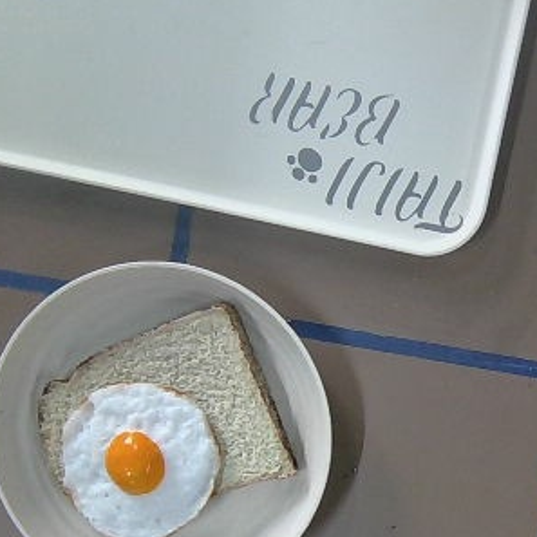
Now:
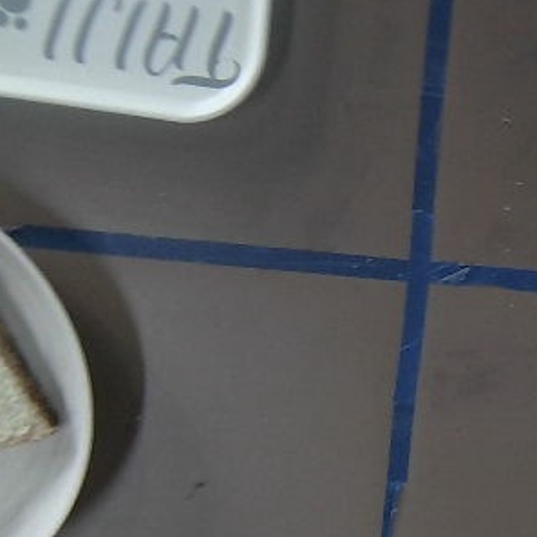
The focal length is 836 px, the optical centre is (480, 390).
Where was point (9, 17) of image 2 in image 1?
[306, 174]
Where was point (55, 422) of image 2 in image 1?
[296, 466]
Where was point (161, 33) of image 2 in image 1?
[410, 192]
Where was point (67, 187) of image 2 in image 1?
[329, 295]
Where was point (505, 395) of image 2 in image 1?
out of view
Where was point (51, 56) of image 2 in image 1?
[330, 203]
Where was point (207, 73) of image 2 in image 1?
[439, 222]
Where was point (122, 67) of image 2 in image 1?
[379, 214]
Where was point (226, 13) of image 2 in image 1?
[458, 182]
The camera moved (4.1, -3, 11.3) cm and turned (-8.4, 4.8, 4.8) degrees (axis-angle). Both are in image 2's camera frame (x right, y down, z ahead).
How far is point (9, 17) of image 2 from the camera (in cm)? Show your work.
Same point in image 1: (306, 174)
Lens distortion: small
Corrected for the turn = (306, 174) rotated by (8.4, -4.8, -4.8) degrees = (196, 50)
Disparity in x = 196 - 9 = 187 px
Pixels from centre = 196 - 480 = -284 px
Depth = (focal length * move right - pixels from centre * move ahead) / disparity = (836 * 4.1 - (-284) * 11.3) / 187 = (3427.6 - (-3209.2)) / 187 = 6636.8 / 187 = 35.5 cm
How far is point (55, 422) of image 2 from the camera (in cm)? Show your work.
Same point in image 1: (296, 466)
Lens distortion: small
Corrected for the turn = (296, 466) rotated by (8.4, -4.8, -4.8) degrees = (224, 362)
Disparity in x = 224 - 55 = 169 px
Pixels from centre = 224 - 480 = -256 px
Depth = (focal length * move right - pixels from centre * move ahead) / disparity = (836 * 4.1 - (-256) * 11.3) / 169 = (3427.6 - (-2892.8)) / 169 = 6320.4 / 169 = 37.4 cm
